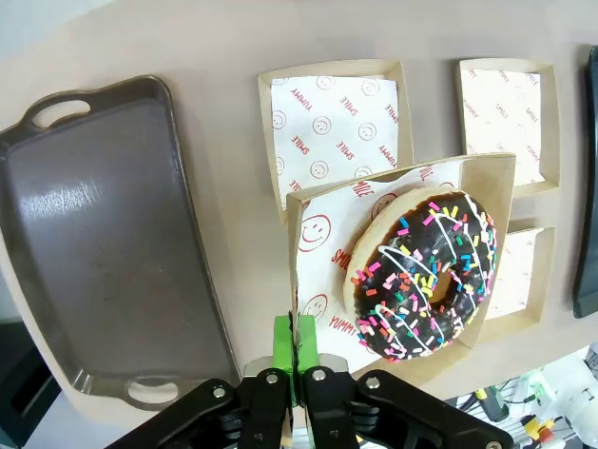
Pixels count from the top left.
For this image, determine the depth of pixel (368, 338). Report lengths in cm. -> ~15 centimetres
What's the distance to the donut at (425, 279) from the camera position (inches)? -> ~6 inches
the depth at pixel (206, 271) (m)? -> ~0.36 metres
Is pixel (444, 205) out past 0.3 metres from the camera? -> no
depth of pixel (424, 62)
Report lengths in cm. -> ~30 centimetres
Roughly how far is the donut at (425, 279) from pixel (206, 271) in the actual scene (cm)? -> ~27 centimetres
